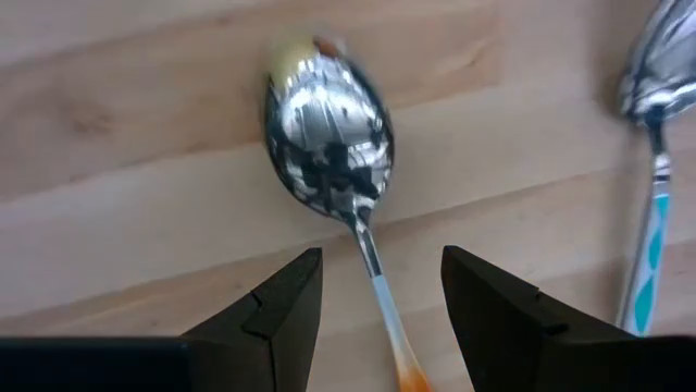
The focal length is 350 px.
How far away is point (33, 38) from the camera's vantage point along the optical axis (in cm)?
11.1

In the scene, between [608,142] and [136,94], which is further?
[608,142]

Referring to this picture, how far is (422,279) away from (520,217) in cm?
5.0

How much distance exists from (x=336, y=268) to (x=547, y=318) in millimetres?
97

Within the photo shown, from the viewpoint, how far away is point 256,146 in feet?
0.42

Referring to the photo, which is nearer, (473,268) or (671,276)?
(473,268)

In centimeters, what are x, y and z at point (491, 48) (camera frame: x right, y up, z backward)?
(5.1, 5.5, -12.7)

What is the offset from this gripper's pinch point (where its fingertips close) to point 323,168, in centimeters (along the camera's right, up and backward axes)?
(-1.9, 2.9, -0.7)

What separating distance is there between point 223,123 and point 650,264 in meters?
0.20

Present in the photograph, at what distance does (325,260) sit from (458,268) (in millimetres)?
69

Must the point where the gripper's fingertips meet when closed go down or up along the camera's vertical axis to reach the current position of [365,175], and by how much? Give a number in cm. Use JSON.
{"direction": "up", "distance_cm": 2.7}

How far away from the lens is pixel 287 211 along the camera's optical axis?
139mm

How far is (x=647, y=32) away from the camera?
4.71 inches

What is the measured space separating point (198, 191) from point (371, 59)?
0.08m

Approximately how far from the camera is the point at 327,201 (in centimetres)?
12.0

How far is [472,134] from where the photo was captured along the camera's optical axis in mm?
137

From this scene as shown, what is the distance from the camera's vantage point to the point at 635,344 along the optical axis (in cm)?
4.2

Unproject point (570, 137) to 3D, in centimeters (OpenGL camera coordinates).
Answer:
(8.9, 2.5, -14.2)

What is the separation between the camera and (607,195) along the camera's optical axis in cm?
15.2

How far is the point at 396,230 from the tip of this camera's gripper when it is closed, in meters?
0.04

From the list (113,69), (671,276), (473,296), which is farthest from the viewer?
(671,276)

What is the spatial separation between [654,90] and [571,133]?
0.03 metres

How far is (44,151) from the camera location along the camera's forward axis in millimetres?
122

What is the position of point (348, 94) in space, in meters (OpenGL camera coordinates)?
(-0.001, 0.035, -0.117)

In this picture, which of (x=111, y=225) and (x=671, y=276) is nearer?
(x=111, y=225)

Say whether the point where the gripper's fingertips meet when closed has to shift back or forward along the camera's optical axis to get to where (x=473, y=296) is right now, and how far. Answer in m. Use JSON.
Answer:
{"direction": "back", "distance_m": 0.027}

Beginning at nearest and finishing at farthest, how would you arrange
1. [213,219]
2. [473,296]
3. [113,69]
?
[473,296] → [113,69] → [213,219]
